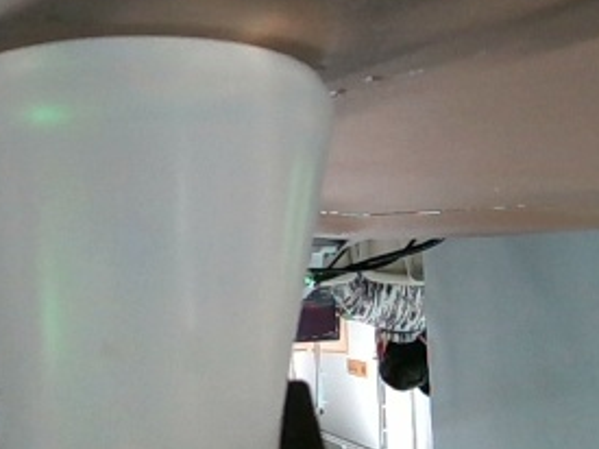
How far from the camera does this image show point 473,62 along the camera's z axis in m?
0.152

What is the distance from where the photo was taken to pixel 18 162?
118 mm

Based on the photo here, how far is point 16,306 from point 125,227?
0.068 feet

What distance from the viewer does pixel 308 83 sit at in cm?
13.8

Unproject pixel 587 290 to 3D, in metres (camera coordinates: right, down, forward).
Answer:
(0.562, 0.124, 1.770)

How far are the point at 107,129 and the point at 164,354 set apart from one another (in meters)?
0.032

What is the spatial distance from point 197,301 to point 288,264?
1.9cm

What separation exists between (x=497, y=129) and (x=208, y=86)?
0.134 metres

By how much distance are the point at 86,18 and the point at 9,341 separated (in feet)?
0.159

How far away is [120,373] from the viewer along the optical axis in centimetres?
11.9

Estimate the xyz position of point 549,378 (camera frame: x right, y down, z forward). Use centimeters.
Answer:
(51.4, 31.2, 187.9)

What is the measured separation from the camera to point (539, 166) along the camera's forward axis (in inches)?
13.52

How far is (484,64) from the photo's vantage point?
0.506 ft

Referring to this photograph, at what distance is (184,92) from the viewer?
0.118 meters

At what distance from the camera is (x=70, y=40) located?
12.5 cm

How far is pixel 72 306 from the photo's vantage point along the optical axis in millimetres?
118

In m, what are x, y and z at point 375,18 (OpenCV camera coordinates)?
(0.011, -0.030, 0.122)

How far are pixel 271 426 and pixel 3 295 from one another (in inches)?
1.79
